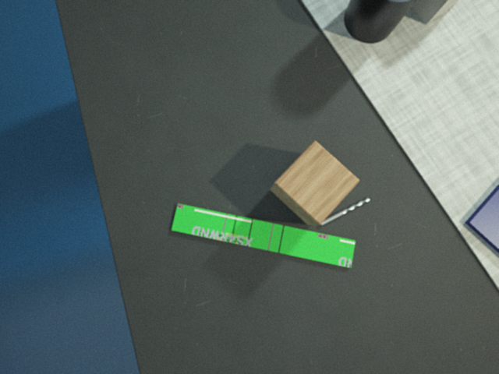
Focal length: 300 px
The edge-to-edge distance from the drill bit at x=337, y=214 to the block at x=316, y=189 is 0.7 cm.
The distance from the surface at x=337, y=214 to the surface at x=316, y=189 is 5.6 cm.
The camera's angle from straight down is 7°.
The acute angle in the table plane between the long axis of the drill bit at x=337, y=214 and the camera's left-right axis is 27°.
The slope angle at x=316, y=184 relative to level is 0°.
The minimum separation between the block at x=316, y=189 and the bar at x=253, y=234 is 0.5 cm.
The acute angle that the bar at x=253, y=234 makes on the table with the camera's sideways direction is 12°.
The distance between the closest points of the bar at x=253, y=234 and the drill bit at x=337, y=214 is 0.7 cm.
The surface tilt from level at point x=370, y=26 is 89°.
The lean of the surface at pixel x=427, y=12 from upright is 0°.
